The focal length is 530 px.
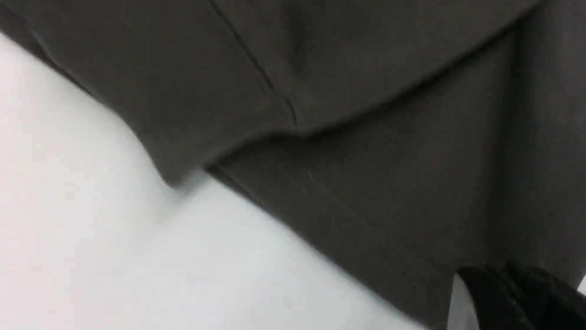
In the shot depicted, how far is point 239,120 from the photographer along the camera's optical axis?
0.670 feet

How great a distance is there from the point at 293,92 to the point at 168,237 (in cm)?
7.5

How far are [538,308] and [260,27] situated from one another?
13.8cm

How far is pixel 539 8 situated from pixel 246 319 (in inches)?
6.51

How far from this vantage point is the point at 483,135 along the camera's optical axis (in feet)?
0.69

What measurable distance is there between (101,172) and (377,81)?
0.11 meters

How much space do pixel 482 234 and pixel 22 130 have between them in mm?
183

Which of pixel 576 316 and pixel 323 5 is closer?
pixel 576 316

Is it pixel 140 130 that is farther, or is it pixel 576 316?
pixel 140 130

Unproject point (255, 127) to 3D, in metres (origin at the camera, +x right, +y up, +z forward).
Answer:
(-0.014, 0.014, 0.205)

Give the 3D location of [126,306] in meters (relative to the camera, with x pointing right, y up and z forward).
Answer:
(-0.067, -0.057, 0.216)

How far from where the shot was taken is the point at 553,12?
0.20 meters

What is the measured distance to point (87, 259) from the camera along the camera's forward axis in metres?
0.21

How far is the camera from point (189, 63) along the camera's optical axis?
0.653 ft

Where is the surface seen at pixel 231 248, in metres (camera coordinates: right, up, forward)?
(-0.025, -0.034, 0.215)

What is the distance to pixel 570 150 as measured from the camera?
0.665 feet

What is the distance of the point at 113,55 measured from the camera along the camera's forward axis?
19.7 centimetres

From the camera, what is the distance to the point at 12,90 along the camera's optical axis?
0.20 metres

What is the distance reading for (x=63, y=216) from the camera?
0.21 metres
